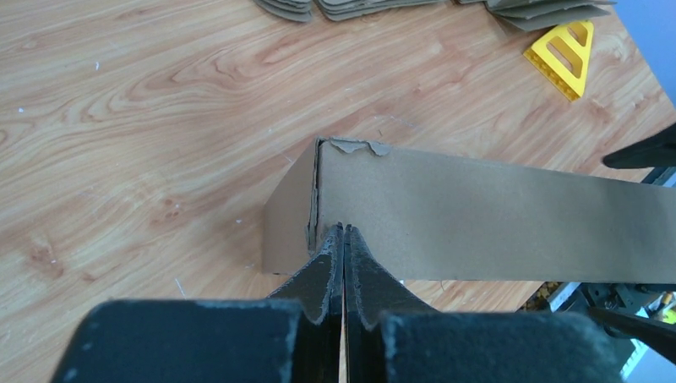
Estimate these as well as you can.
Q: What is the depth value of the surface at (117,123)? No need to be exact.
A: 12 inches
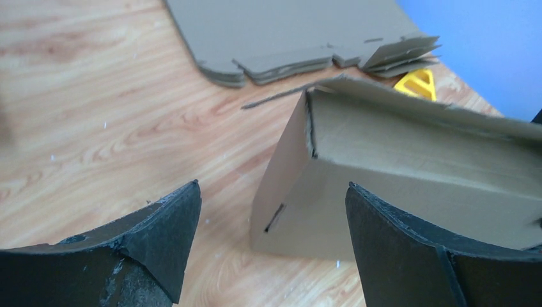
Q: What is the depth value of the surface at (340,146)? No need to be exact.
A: 7 inches
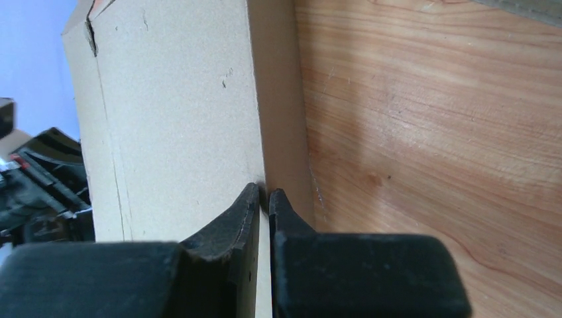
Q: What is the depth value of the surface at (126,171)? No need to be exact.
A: 11 inches
